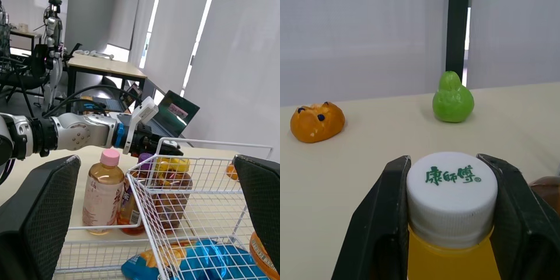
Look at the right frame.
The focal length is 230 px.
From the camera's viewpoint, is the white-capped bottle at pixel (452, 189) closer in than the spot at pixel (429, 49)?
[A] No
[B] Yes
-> B
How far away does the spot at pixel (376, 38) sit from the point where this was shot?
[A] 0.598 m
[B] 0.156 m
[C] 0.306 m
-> A
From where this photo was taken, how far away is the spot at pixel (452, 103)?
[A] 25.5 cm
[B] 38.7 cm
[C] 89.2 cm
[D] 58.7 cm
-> B
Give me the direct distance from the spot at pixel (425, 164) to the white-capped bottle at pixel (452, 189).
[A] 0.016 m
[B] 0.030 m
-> A
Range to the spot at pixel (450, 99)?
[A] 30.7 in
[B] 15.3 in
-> B
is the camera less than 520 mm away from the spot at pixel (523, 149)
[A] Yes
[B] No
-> A
